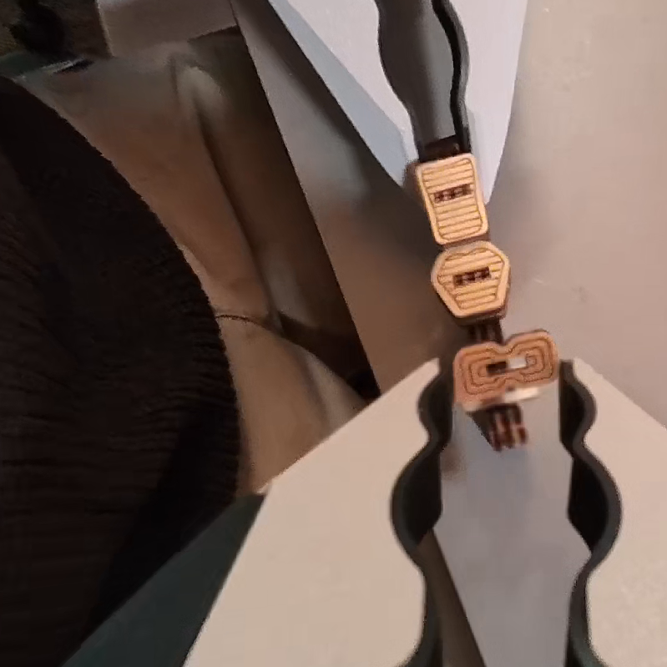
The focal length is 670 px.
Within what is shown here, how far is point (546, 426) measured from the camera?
18.4 centimetres

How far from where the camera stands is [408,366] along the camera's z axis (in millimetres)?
201

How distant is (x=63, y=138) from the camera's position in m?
0.313

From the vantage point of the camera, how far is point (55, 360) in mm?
218
